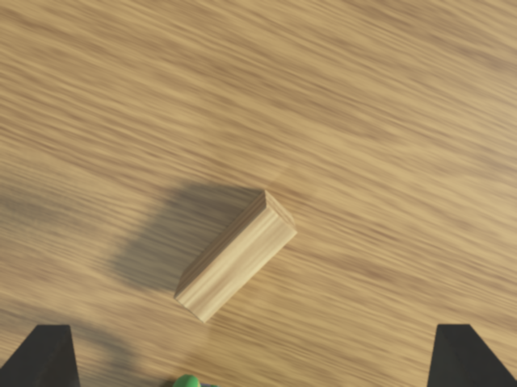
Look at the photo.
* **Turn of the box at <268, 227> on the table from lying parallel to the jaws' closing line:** 46 deg
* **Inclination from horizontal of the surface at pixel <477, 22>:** 0 deg
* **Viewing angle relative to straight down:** 14 deg
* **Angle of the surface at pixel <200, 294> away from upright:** 90 deg
